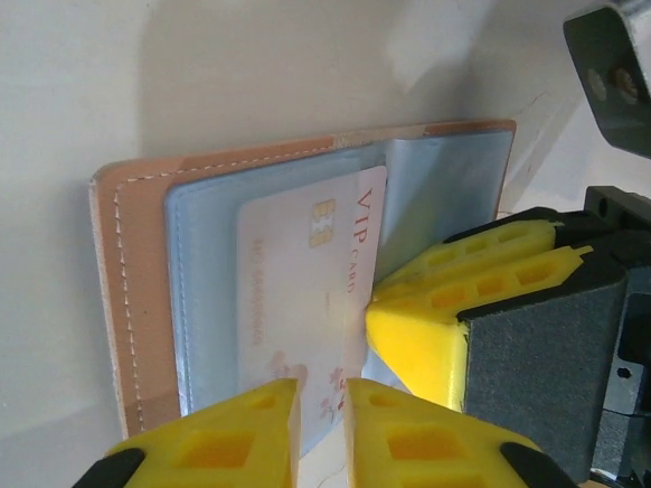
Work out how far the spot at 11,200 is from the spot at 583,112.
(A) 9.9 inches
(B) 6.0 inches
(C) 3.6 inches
A
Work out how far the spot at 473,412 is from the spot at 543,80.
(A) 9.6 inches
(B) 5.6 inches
B
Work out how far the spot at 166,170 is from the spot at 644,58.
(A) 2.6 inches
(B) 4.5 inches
B
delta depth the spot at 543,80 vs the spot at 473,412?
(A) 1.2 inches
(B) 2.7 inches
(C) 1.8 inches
B
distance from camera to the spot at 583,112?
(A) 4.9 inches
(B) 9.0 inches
B
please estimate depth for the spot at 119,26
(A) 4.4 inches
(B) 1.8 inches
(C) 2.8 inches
C
